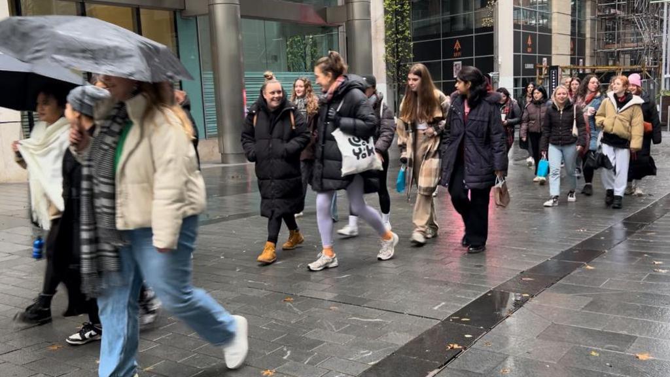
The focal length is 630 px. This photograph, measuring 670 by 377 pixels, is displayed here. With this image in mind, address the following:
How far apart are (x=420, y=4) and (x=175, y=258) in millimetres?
36256

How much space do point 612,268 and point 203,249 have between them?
415cm

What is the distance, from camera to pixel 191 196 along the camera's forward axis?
123 inches

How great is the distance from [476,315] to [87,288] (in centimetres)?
261

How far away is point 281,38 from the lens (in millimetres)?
20562

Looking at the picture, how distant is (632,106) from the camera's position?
8.73 metres

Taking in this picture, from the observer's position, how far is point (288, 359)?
12.3 feet

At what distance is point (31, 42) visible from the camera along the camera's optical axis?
2988mm

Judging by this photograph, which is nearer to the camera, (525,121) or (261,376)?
(261,376)

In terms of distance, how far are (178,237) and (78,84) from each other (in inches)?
67.4

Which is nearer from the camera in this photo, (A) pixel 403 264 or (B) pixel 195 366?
(B) pixel 195 366

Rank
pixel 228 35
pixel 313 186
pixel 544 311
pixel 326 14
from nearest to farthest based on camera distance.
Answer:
1. pixel 544 311
2. pixel 313 186
3. pixel 228 35
4. pixel 326 14

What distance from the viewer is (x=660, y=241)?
6578mm

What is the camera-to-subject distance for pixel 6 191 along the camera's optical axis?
12.1 meters

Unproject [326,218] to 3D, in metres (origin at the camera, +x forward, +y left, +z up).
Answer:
(5.78, 0.08, -0.27)

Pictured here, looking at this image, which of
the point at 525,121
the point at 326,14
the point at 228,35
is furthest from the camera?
the point at 326,14

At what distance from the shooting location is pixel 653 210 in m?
8.41

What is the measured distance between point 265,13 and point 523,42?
19.5 meters

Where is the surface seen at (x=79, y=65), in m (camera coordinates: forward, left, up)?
(2.76, 1.12, 0.54)

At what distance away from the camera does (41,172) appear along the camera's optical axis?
4.05 metres

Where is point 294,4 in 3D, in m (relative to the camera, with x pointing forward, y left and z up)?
(20.12, 1.31, 5.89)

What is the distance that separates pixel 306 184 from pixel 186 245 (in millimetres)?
4533

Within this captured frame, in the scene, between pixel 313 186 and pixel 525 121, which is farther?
pixel 525 121
